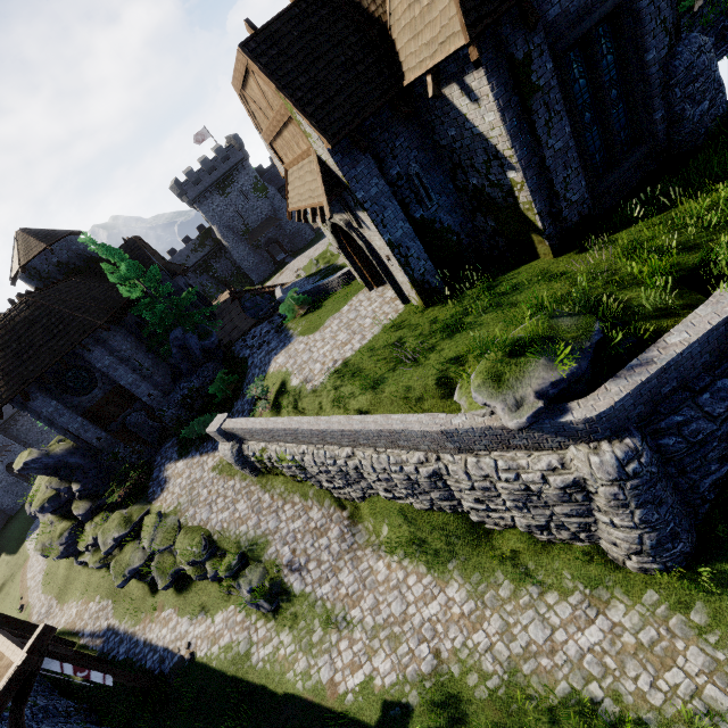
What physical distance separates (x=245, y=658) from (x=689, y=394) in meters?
15.2

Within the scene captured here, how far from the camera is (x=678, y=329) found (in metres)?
7.04

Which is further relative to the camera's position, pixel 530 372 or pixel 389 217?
pixel 389 217

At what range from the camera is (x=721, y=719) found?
6.56 metres

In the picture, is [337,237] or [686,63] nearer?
[686,63]

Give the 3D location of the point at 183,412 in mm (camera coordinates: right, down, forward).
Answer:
(-11129, 2984, 22469)

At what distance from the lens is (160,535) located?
1722 cm

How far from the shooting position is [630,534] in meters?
7.71

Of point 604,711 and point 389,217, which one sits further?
point 389,217

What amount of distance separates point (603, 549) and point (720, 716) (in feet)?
9.76

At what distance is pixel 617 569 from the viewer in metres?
8.54

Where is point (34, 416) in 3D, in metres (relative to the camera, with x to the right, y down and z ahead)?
(-18.08, 2.90, 19.98)

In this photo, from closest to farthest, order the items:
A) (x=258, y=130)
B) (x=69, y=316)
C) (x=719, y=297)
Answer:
(x=719, y=297) < (x=258, y=130) < (x=69, y=316)

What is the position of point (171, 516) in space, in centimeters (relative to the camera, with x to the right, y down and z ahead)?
(-938, 744, 1770)

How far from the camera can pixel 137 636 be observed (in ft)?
54.0

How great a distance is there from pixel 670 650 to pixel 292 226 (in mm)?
58523

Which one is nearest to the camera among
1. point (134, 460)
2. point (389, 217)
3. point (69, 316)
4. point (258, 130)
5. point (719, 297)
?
point (719, 297)

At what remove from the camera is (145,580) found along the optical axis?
58.0ft

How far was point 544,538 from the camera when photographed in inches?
372

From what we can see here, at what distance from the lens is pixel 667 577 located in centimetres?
778

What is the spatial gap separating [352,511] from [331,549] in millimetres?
1515

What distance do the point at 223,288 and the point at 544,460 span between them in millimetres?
59167

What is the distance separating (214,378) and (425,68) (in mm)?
19169
